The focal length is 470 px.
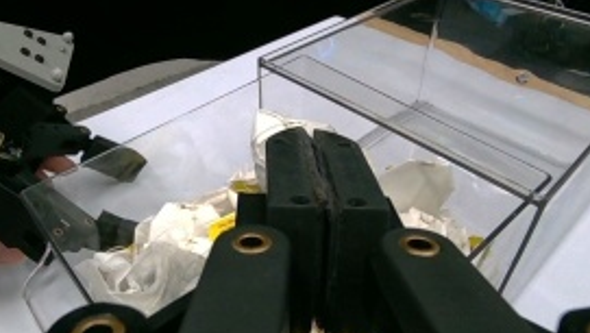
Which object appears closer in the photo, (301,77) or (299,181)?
(299,181)

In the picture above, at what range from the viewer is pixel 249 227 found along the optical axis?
0.251 feet

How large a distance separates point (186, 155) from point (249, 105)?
0.148 ft

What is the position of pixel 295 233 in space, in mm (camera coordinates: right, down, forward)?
(0, 12, 83)

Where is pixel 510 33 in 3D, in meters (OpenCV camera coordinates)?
(0.149, -0.092, 0.333)

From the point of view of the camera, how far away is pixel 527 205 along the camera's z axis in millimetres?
178

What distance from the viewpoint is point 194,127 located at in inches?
9.78

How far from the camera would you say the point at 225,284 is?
2.49 inches

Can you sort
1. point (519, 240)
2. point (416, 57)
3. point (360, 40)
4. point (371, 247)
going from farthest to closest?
1. point (416, 57)
2. point (360, 40)
3. point (519, 240)
4. point (371, 247)

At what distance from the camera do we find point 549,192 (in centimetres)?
17.9

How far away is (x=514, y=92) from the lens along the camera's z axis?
0.354m

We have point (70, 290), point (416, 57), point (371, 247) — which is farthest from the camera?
point (416, 57)

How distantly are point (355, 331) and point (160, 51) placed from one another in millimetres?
1078

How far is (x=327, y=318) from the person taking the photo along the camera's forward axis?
0.281 feet

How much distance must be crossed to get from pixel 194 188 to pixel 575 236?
24.1 cm

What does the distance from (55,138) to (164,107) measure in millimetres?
137

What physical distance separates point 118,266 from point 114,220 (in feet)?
0.118

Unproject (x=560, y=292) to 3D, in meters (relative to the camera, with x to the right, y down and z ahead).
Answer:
(0.150, 0.071, 0.276)

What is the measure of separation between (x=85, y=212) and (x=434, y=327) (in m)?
0.202

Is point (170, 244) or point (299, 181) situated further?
point (170, 244)

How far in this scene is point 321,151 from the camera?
0.110 meters

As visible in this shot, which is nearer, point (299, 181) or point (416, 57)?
point (299, 181)

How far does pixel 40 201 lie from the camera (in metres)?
0.198
